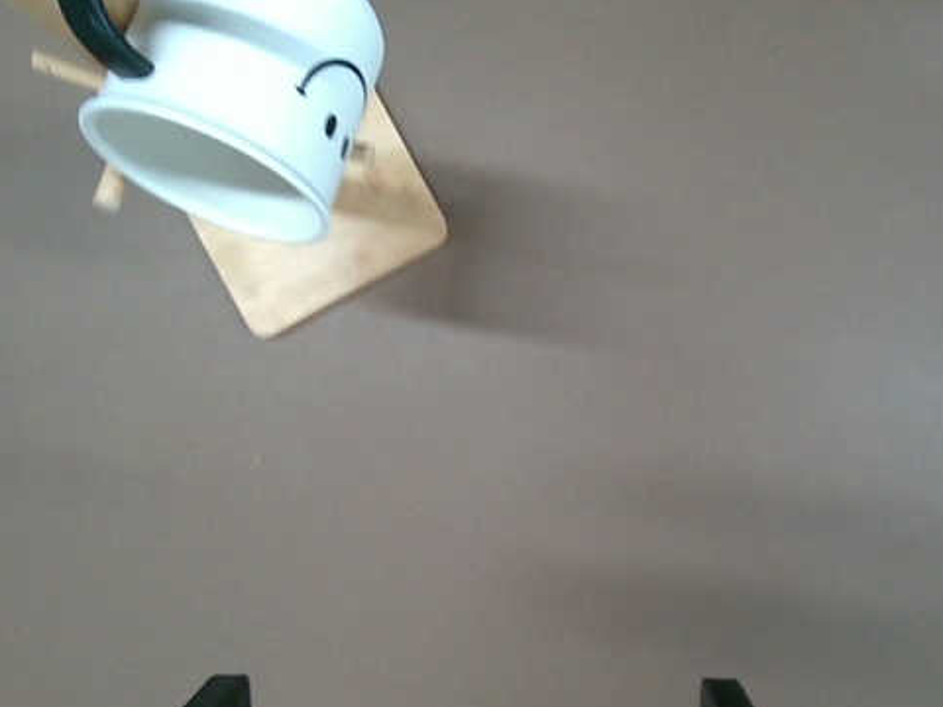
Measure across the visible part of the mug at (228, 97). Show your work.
Real span ~ 10.0 cm
Opposite edges: (93, 97), (370, 97)
Apparent span = 370 - 93 = 277 px
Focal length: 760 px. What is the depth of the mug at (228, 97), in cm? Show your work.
Depth = focal length * real span / apparent span = 760 * 10.0 / 277 = 27.4 cm
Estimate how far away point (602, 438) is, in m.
0.56
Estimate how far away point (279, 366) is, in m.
0.56
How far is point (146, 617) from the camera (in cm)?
56.9
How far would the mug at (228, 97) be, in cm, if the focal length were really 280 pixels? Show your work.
Depth = focal length * real span / apparent span = 280 * 10.0 / 277 = 10.1 cm
